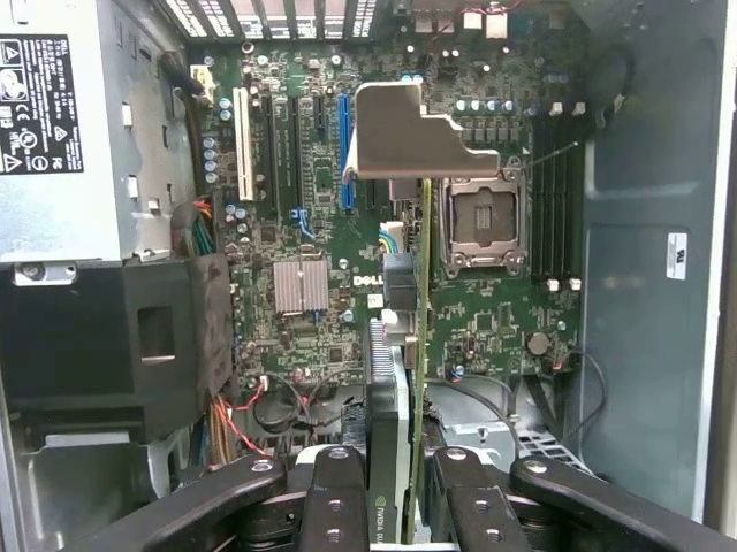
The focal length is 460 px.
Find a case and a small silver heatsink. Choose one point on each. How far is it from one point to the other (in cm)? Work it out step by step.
Case: pixel (311, 194), depth ≈ 37.5 cm
Small silver heatsink: pixel (299, 284), depth ≈ 37.9 cm
Offset in the image plane ≈ 7.5 cm
Depth offset = 37.9 - 37.5 = 0.4 cm
Distance = √(offset in the image plane² + depth offset²) = √(7.5² + 0.4²) = 7.5 cm
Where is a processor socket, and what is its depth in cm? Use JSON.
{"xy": [484, 219], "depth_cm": 38.9}
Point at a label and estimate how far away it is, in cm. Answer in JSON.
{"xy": [57, 139], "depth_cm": 21.8}
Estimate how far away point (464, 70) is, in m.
0.373
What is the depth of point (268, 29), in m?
0.337
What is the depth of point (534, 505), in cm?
9.3
